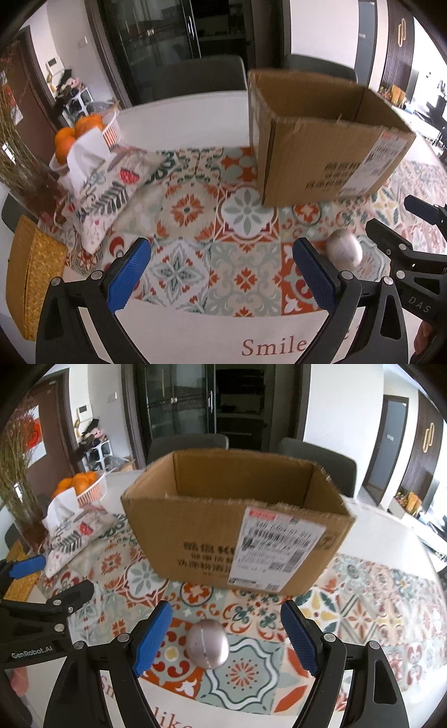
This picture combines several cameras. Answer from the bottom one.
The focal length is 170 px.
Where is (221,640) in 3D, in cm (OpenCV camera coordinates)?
(-0.5, 9.4, 17.7)

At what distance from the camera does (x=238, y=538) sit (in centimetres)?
16.3

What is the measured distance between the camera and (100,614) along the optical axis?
0.701 feet

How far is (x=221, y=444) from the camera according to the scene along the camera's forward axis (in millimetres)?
522

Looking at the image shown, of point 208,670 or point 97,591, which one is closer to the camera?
point 208,670

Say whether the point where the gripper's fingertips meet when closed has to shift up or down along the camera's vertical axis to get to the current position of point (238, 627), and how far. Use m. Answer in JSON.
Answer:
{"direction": "down", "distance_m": 0.056}

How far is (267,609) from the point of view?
0.229 meters

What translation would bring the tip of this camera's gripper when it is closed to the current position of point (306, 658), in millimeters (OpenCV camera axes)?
(40, 15, -59)

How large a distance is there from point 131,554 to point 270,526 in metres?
0.267

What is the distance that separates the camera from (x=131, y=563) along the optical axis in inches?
10.96

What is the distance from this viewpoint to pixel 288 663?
178 mm

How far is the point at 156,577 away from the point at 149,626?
19.3 centimetres

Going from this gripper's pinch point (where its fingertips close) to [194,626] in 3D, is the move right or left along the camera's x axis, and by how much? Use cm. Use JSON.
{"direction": "left", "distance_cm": 3.9}

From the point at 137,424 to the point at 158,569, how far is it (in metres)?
1.750

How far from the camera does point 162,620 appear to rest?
9.7cm

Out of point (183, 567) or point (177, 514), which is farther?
point (183, 567)

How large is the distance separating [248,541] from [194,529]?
0.053 m

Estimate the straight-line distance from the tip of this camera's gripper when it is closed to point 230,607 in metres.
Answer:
0.109

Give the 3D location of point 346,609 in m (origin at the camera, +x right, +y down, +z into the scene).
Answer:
(0.194, 0.085, 0.219)

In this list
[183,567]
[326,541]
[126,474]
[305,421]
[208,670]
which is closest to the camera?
[326,541]

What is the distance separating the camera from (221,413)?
7.518 feet

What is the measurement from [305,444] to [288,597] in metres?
0.647

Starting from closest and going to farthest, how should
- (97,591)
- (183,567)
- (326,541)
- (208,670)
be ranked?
1. (326,541)
2. (208,670)
3. (183,567)
4. (97,591)

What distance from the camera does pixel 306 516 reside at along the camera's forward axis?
0.128 m

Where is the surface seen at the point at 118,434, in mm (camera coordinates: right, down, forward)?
(-1087, -1241, 1160)

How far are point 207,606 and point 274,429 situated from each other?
1513mm

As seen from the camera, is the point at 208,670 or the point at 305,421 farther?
the point at 305,421
